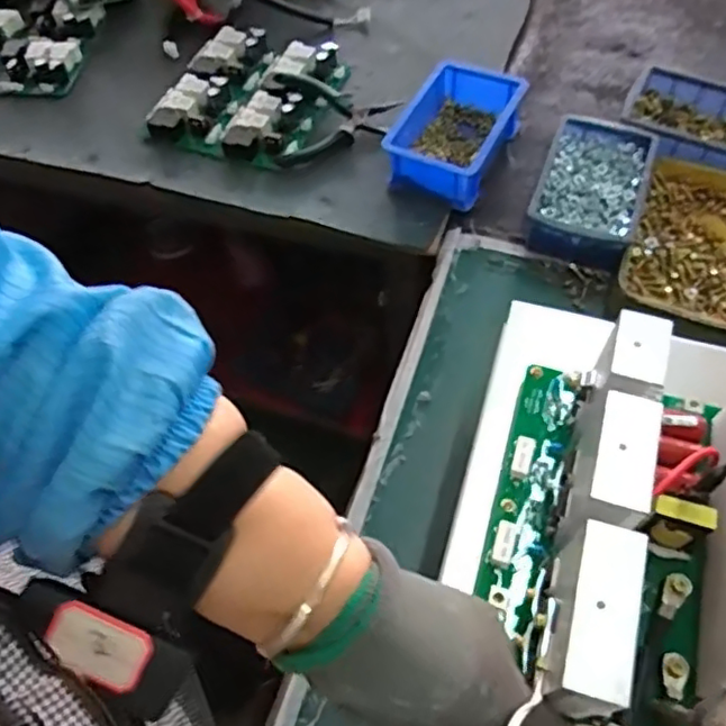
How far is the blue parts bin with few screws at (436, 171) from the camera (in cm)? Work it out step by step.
Edge pixels: (488, 70), (420, 188)
True size ≈ 14.0 cm
Size in the image = √((488 − 420)² + (188 − 70)²) = 136 px
Focal length ≈ 680 px
Depth = focal length × true size ÷ size in the image = 680 × 14.0 ÷ 136 = 70.0 cm
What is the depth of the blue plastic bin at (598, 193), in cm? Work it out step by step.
Edge pixels: (610, 121), (569, 260)
True size ≈ 13.9 cm
Size in the image = √((610 − 569)² + (260 − 121)²) = 145 px
Depth = focal length × true size ÷ size in the image = 680 × 13.9 ÷ 145 = 65.2 cm
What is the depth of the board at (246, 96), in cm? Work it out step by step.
Edge pixels: (149, 110), (328, 109)
True size ≈ 20.3 cm
Size in the image = √((328 − 149)² + (110 − 109)²) = 179 px
Depth = focal length × true size ÷ size in the image = 680 × 20.3 ÷ 179 = 77.1 cm
